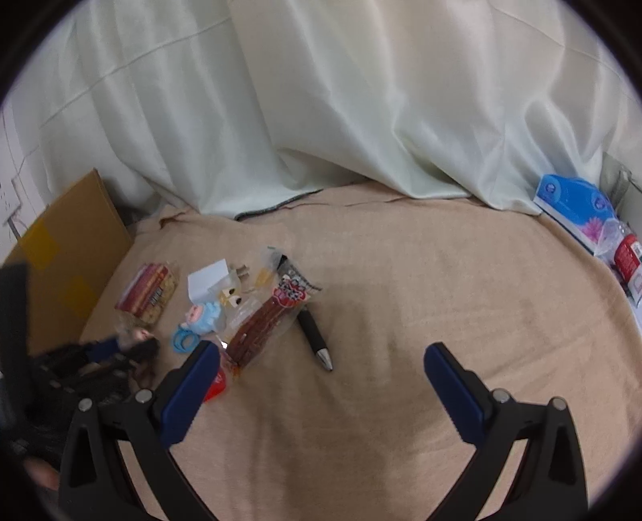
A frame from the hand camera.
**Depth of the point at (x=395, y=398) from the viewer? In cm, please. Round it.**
14 cm

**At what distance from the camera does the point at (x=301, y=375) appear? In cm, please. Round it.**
16 cm

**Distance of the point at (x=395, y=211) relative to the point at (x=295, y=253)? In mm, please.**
131 mm

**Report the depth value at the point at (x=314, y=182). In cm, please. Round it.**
34 cm

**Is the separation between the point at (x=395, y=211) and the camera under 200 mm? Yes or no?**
no

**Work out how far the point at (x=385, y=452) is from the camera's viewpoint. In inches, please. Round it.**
5 in

